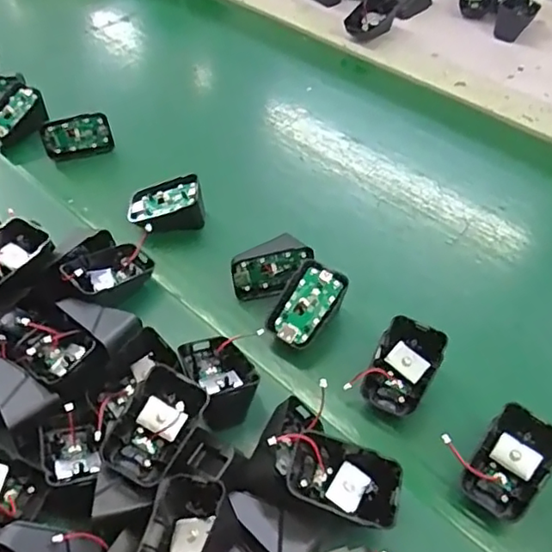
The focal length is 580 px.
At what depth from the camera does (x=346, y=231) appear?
544mm

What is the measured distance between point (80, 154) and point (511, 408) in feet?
1.616

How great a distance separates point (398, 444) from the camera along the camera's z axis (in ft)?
1.388

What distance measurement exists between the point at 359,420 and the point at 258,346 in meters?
0.099

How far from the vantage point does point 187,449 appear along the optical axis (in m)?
0.378

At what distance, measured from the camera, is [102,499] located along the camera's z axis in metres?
0.352

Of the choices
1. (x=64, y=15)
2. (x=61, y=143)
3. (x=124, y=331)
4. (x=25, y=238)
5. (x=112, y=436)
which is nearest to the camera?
(x=112, y=436)

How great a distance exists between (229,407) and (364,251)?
20.9 cm

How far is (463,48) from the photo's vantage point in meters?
0.741

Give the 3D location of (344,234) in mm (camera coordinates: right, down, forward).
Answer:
(64, -39, 543)

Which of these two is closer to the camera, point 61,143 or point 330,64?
point 61,143

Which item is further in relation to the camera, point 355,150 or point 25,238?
point 355,150

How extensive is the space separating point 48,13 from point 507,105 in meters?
0.958

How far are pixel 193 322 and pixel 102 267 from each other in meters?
0.089

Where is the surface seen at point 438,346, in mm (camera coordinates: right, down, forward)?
(118, 52, 422)

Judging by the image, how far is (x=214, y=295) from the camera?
51.1cm

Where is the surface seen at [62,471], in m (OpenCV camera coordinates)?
(-0.142, 0.130, 0.383)

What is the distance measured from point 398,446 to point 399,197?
9.87 inches

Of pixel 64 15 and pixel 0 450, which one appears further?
pixel 64 15

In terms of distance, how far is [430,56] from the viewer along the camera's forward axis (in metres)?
0.729

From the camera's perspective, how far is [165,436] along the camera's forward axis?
1.223 feet

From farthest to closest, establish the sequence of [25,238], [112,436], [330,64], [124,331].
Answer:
[330,64] > [25,238] > [124,331] > [112,436]

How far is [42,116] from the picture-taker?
0.636m
